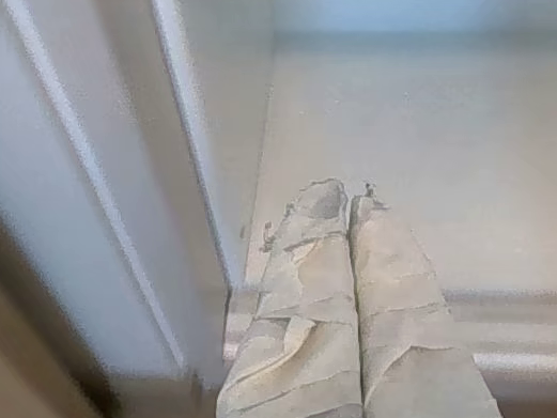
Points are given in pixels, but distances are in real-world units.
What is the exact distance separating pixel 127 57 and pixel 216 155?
24.2cm

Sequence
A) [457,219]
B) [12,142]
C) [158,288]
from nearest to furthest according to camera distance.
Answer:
1. [12,142]
2. [158,288]
3. [457,219]

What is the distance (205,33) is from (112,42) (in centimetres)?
21.4

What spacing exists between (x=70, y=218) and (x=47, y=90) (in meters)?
0.132

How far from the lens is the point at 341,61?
1124 mm

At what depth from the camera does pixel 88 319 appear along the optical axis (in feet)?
2.345

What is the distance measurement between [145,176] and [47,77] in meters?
0.112

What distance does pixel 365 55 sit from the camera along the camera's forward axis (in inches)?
44.48

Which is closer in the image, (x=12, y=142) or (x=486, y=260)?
(x=12, y=142)

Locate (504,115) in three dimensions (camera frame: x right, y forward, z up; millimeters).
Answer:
(329, 1024, 135)

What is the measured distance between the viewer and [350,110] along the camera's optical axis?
1.055m

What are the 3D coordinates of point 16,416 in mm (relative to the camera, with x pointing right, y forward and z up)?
(-244, 638, -193)

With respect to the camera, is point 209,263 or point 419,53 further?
point 419,53

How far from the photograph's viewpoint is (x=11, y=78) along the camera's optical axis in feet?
1.498

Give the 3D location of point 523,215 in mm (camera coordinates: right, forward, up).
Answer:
(321, 915, -9)

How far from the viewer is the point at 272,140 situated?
102.7cm

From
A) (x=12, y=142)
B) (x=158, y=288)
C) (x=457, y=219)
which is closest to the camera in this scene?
(x=12, y=142)

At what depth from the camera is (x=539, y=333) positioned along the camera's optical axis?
0.819 m

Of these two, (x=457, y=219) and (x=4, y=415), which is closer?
(x=4, y=415)

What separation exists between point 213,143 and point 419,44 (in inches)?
21.70

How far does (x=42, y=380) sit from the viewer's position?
60.3 centimetres

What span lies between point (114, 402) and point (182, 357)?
0.463 ft

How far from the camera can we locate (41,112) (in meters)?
0.478
